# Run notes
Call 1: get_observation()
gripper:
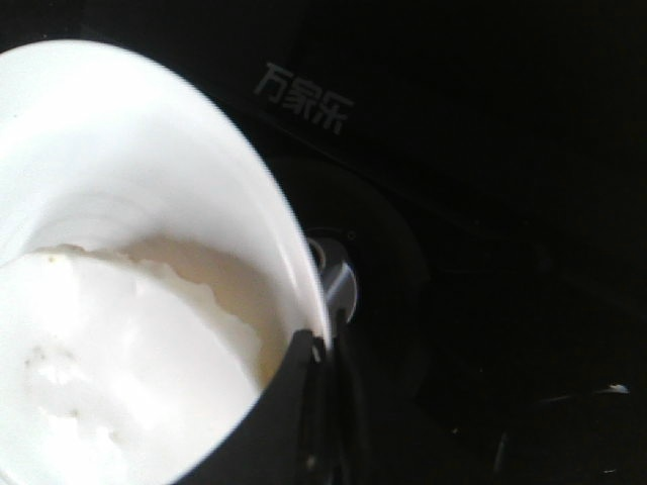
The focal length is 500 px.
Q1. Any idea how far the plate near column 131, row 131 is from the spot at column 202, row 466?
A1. 9.6 cm

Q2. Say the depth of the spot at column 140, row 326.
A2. 13.0 cm

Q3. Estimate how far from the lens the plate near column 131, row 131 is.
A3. 13.4 cm

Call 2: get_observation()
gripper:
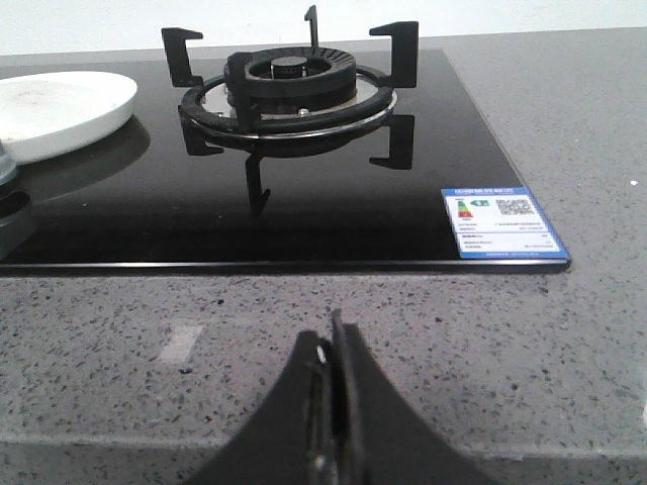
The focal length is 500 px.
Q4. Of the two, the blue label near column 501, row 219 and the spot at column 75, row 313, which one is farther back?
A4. the blue label near column 501, row 219

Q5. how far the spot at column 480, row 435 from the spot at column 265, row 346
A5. 8.2 cm

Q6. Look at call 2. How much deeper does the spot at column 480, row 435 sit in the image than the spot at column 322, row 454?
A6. 8.0 cm

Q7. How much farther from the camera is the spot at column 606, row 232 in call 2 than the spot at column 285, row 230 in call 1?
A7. 12.3 cm

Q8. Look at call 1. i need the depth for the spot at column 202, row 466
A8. 6.6 cm

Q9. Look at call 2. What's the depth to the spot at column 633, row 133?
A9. 35.1 cm

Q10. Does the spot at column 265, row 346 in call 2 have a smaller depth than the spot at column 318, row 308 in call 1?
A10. no

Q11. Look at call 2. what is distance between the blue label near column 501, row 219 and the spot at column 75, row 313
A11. 20.3 cm

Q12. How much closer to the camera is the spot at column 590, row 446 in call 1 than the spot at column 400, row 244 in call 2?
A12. 6.6 cm

